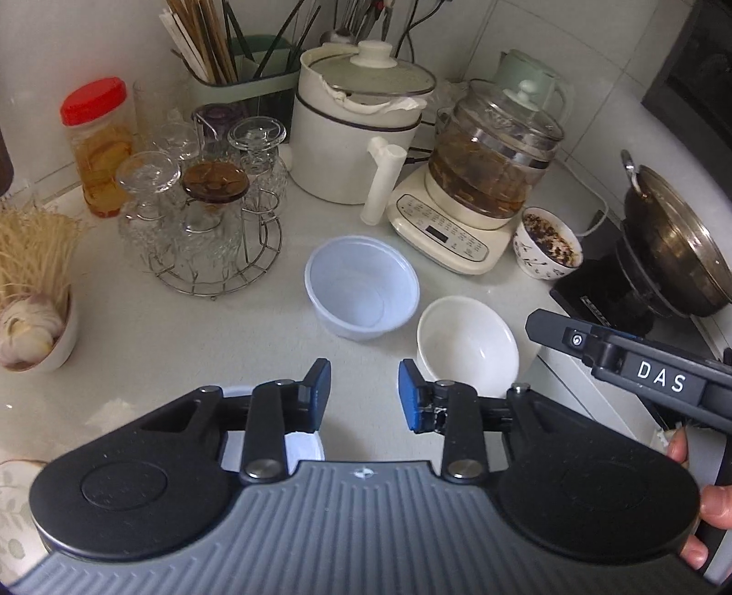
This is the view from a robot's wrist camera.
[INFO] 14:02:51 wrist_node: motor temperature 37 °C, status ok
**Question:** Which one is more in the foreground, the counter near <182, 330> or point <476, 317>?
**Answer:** counter near <182, 330>

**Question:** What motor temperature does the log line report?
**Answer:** The log line reports a motor temperature of 37 °C.

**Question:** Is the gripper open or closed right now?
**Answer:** The gripper is open.

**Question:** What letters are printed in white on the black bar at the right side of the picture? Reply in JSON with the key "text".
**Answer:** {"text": "DAS"}

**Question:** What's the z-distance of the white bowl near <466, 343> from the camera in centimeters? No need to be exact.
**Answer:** 38

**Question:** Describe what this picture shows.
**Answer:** A black gripper with blue-tipped fingers is held over a kitchen counter with bowls, glasses on a wire rack, a white pot and a glass kettle on its base.

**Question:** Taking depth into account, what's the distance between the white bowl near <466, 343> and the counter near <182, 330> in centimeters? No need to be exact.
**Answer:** 31

